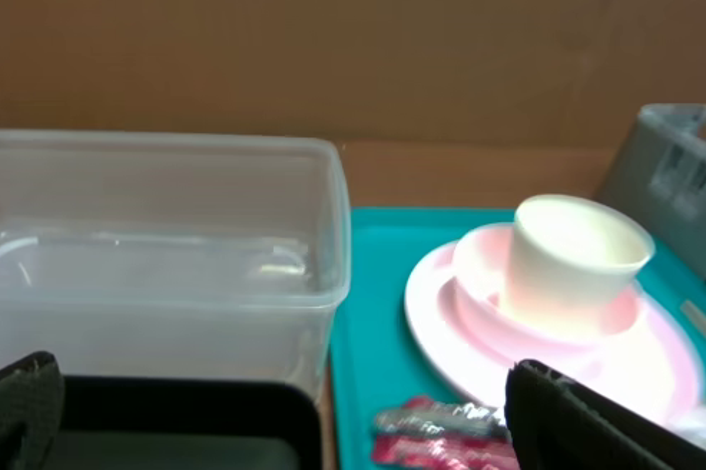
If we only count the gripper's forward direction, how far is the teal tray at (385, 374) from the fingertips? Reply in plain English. The gripper's remaining advance to be level with the teal tray at (385, 374) is 16.2 centimeters.
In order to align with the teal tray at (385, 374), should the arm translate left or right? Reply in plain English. For alignment with the teal tray at (385, 374), the direction of travel is right.
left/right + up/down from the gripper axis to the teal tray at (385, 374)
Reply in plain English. To center the teal tray at (385, 374) on the tool axis, the gripper moves 6.7 centimeters to the right and 16.2 centimeters down.
